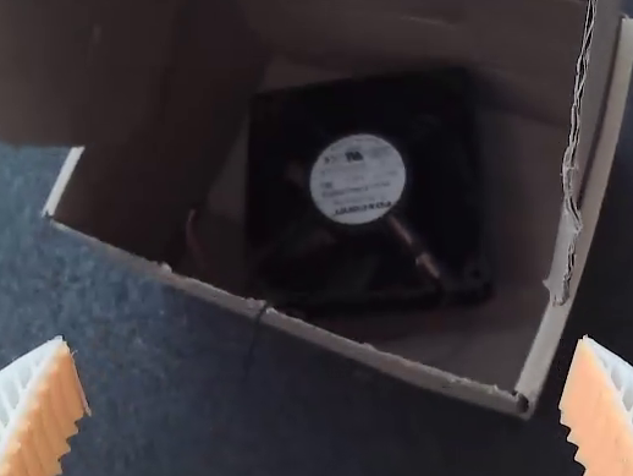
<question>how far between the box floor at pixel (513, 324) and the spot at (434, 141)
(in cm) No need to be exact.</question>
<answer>Just about 8 cm.</answer>
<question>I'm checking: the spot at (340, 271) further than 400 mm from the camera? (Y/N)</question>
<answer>N</answer>
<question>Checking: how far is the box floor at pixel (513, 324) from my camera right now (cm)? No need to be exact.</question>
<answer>It's 26 cm away.</answer>
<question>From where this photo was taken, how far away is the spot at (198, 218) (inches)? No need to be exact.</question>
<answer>I'd estimate 12 in.</answer>
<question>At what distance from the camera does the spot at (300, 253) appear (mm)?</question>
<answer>It's 268 mm away.</answer>
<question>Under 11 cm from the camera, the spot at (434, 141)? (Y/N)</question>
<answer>N</answer>
